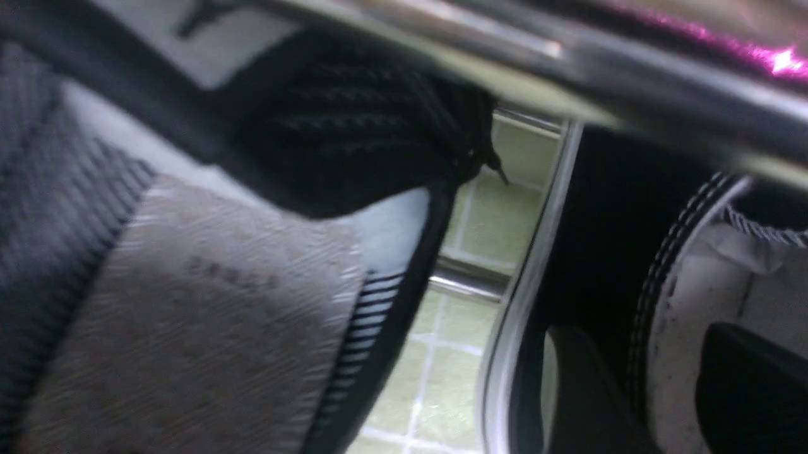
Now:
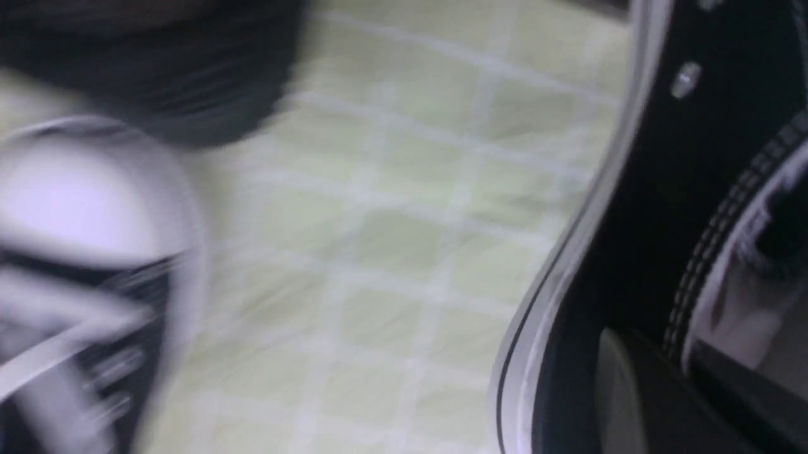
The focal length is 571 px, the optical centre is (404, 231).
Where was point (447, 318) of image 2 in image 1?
out of view
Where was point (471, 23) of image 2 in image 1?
[481, 322]
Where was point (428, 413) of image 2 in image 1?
out of view
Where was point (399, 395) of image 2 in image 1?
out of view
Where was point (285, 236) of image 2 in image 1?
out of view
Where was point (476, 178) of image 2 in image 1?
out of view
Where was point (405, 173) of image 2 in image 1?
out of view
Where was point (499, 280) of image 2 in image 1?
out of view
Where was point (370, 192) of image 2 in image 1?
out of view
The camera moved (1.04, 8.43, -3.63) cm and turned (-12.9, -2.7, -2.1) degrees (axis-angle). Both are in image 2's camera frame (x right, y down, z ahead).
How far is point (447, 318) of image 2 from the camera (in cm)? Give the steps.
Match in image 1: out of view, so can't triangulate
Depth by eye ≈ 28.9 cm
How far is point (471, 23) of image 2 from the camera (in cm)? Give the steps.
Match in image 1: (481, 322)
Lens distortion: small
Without the rotation = (481, 322) rotated by (12.9, 2.7, 2.1) degrees = (507, 196)
Parallax in y = 196 − 23 = 173 px
Pixels from centre = 196 − 231 = -35 px
Depth = (focal length × move down − pixels from centre × move ahead) / parallax = (571 × 8.43 − (-35) × (-3.63)) / 173 = (4813.53 − 127.05) / 173 = 4686.48 / 173 = 27.1 cm
